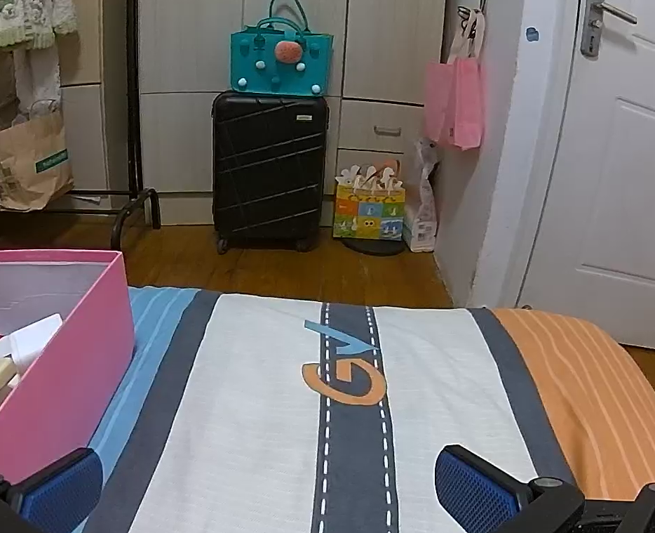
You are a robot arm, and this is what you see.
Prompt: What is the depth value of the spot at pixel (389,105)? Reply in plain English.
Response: About 1.79 metres.

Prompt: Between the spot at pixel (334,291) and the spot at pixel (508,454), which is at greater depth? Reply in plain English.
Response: The spot at pixel (334,291) is the more distant one.

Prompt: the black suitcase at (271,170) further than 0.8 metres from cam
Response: yes

